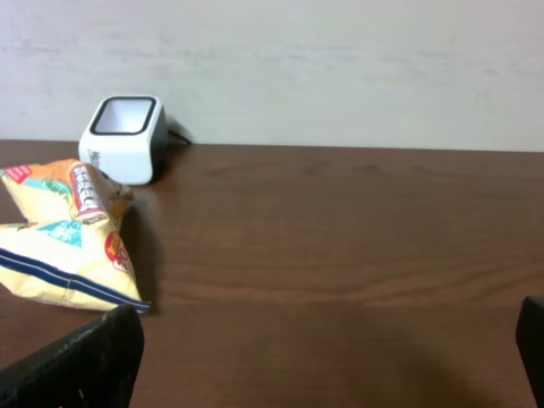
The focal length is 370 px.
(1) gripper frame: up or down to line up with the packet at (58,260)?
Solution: down
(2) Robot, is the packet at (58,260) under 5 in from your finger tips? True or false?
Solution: false
